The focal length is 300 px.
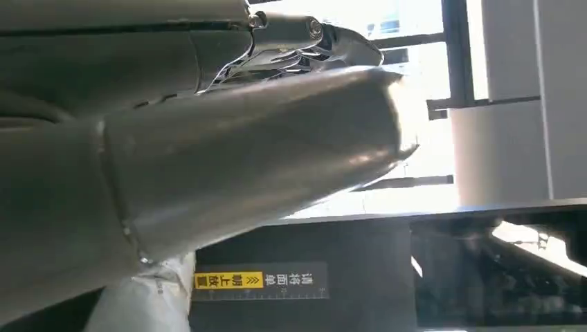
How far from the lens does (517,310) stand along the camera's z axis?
0.33 meters

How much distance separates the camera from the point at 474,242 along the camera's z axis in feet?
1.11

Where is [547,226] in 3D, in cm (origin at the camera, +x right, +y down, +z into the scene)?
(28.3, 6.7, 33.4)

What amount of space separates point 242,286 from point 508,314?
304 mm

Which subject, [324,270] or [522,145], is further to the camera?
[522,145]

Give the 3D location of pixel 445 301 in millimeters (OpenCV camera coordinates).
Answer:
(167, 153, 335)

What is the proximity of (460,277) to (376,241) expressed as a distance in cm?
10.4

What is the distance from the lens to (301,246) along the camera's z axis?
13.80 inches

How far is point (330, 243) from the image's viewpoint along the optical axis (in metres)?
0.35

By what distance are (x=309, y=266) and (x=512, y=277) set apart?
0.23 meters

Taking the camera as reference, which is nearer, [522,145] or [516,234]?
[516,234]

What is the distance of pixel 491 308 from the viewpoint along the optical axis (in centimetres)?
33.1

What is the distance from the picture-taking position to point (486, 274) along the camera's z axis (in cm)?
33.5

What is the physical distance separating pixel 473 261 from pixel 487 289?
34mm

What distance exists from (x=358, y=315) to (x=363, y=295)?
0.077 ft

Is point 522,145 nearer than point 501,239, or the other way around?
point 501,239

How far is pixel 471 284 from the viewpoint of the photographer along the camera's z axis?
1.100ft

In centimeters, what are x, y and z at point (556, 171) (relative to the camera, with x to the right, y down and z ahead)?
(142.0, 2.1, 161.6)

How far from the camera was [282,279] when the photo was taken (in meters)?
0.35

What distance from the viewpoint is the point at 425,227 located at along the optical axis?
0.34 m

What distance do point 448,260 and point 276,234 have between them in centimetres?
20.2
